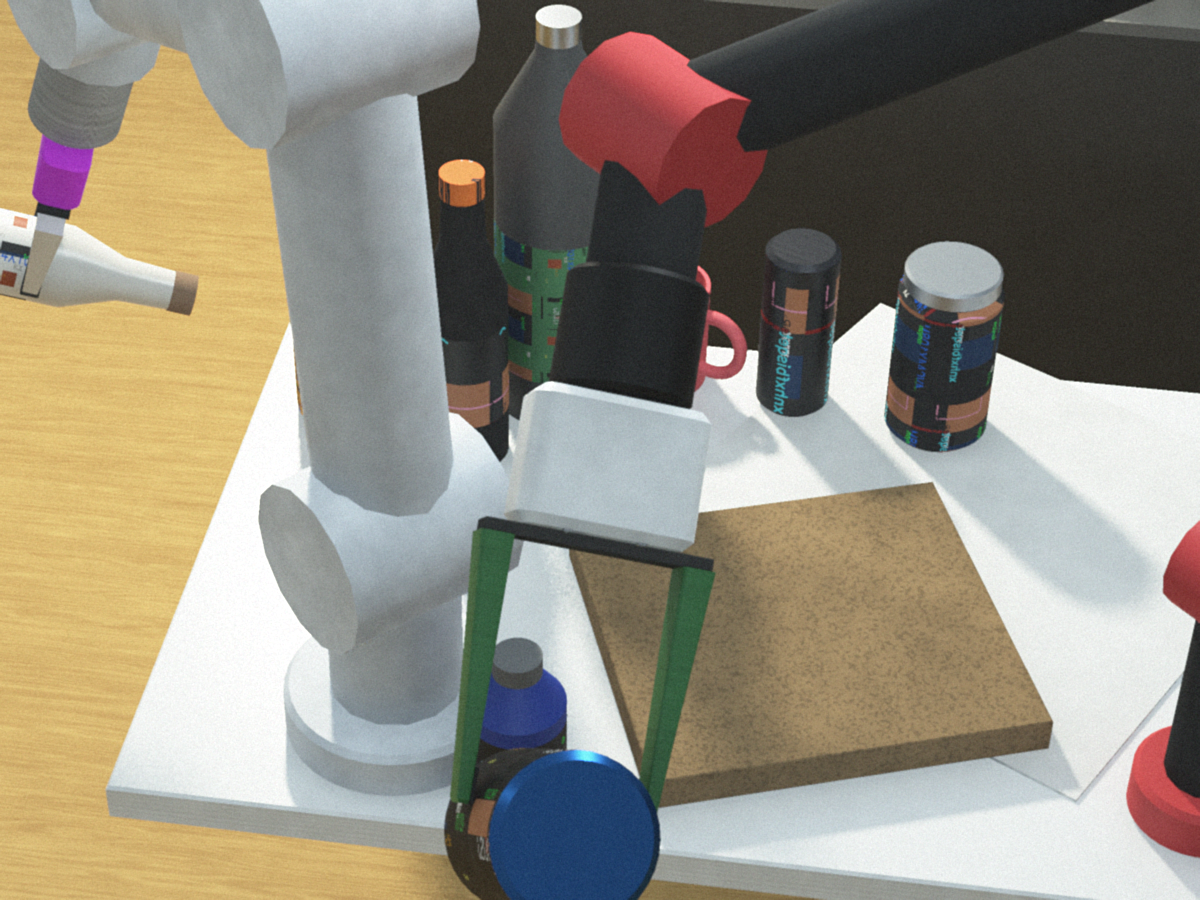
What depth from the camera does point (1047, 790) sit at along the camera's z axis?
1569mm

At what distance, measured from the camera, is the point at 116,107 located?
5.551 feet

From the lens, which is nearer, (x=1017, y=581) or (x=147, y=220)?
(x=1017, y=581)

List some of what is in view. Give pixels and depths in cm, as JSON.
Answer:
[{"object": "jar", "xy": [944, 346], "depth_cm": 175.4}, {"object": "can", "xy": [797, 322], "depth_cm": 179.0}]

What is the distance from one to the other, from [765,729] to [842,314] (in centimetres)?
71.6

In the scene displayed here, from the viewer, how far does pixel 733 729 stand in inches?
61.68

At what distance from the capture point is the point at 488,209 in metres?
2.19

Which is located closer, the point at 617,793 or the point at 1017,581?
the point at 617,793

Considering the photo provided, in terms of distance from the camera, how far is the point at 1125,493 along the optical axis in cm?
178.8

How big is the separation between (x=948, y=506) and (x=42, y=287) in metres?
0.66

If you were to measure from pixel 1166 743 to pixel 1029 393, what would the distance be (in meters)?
0.39

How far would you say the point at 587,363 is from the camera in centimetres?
111.9

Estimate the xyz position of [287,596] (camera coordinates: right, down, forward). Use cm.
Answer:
(-18.6, 8.7, 152.1)

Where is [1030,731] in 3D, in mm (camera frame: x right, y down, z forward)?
(266, 174, 1578)

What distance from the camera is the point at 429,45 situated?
51.43 inches

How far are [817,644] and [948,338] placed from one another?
0.837 feet

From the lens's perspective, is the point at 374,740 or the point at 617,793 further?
the point at 374,740

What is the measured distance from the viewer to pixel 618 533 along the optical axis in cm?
112.0
